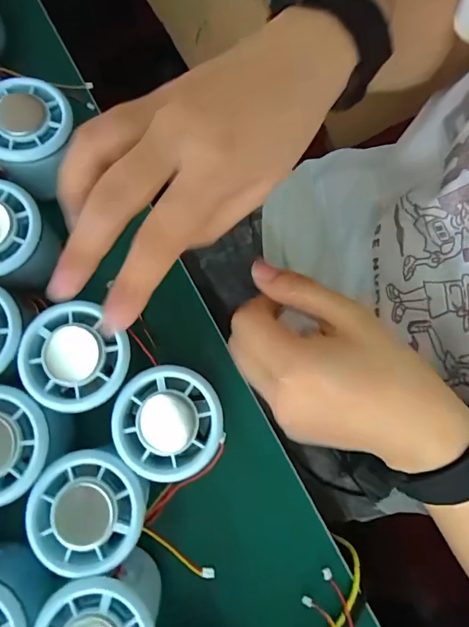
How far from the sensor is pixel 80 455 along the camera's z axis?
0.743 feet

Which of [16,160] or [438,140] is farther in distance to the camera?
[438,140]

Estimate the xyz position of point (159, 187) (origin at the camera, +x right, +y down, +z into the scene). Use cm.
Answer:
(-3.1, -5.3, 17.7)

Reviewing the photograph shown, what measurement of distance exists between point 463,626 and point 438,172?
2.432 ft

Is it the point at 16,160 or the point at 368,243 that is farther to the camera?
the point at 368,243

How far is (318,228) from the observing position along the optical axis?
0.414 m

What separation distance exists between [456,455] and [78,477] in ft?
0.624

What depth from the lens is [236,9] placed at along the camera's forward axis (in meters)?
0.457

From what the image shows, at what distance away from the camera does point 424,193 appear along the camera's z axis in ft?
0.950

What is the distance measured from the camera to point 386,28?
0.200 metres

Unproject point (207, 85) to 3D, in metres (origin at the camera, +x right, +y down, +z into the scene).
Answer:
(-0.012, -0.100, 0.184)

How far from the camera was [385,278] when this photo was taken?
33.5 cm

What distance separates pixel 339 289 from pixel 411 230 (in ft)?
0.294

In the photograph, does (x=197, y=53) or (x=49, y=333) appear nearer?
(x=49, y=333)

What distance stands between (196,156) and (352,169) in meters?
0.255

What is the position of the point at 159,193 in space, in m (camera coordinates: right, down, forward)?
(-0.032, -0.051, 0.178)

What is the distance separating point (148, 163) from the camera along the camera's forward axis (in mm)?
175

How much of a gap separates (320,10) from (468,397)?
0.762 feet

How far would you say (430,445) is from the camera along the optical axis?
22.8cm

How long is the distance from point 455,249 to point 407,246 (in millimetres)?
44

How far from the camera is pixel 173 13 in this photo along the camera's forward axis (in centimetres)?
45.1

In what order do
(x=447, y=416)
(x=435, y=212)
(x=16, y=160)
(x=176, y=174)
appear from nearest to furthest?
(x=176, y=174)
(x=447, y=416)
(x=16, y=160)
(x=435, y=212)

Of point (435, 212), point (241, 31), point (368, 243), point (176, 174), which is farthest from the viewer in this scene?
point (241, 31)
